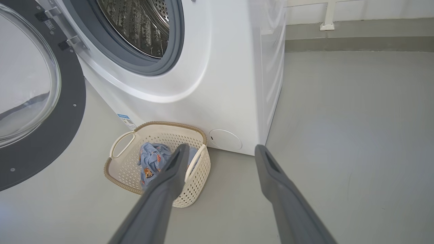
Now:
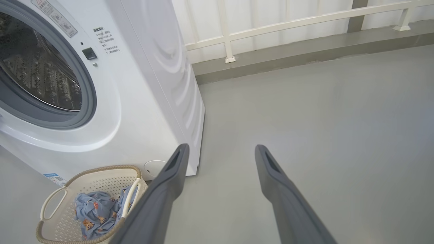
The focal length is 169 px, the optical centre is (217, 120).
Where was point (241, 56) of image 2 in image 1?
[342, 25]
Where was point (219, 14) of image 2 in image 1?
out of view
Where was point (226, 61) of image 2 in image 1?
[322, 28]
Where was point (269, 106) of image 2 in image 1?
[373, 98]
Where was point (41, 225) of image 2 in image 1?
[109, 162]
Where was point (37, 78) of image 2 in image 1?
[124, 16]
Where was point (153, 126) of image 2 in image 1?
[237, 92]
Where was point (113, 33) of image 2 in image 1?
out of view
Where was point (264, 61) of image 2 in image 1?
[376, 36]
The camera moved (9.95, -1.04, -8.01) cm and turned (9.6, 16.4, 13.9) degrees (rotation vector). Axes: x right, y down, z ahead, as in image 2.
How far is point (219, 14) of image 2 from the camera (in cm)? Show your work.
Match in image 1: out of view, so can't triangulate
Estimated depth ≈ 107.3 cm
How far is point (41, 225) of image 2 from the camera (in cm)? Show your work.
Match in image 1: (109, 162)
Lens distortion: too large to triangulate
Estimated depth ≈ 43.6 cm
